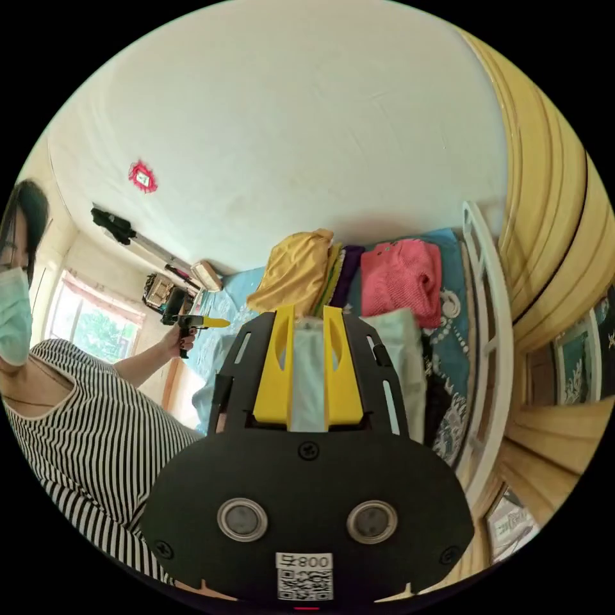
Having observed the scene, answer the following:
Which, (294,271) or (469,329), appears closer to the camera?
(469,329)

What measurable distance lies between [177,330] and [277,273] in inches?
13.79

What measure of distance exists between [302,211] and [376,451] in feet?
1.987

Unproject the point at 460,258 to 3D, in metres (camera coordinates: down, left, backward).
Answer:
(-0.140, -0.384, -0.350)

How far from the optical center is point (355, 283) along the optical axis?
0.506 meters

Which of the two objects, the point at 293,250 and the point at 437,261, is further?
the point at 293,250

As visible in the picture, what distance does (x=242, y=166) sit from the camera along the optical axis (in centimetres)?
40.0

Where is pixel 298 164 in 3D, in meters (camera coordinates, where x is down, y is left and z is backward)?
(-0.376, 0.027, -0.366)

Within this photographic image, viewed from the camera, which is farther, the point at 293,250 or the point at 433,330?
the point at 293,250

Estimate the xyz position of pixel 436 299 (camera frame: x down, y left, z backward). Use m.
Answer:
(-0.030, -0.272, -0.330)

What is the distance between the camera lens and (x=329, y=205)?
1.535ft

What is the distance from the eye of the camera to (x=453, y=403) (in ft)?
0.850

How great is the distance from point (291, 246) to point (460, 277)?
0.467 meters

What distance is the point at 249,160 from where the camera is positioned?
0.375m

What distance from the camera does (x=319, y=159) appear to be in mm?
338

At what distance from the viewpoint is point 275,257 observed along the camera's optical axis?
1.806 feet

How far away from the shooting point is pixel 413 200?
1.161ft

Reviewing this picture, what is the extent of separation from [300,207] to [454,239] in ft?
1.506

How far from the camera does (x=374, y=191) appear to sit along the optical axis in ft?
1.239

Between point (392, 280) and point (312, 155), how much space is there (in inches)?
13.87

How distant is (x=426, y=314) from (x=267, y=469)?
380mm
